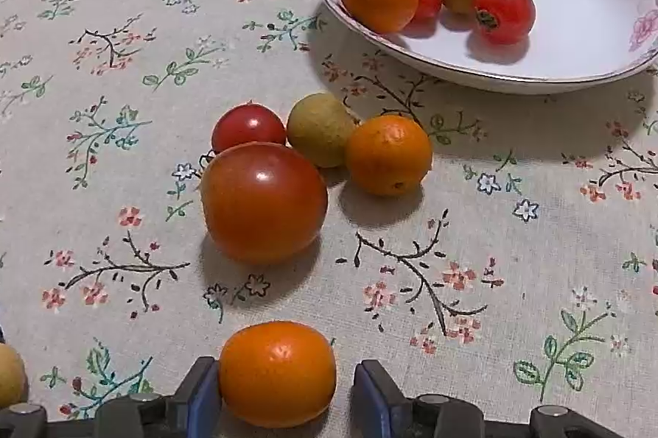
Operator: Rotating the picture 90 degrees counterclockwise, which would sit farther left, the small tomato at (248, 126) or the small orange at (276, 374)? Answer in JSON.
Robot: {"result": "the small tomato"}
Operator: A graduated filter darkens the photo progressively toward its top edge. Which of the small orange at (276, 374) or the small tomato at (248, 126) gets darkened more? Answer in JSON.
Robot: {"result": "the small tomato"}
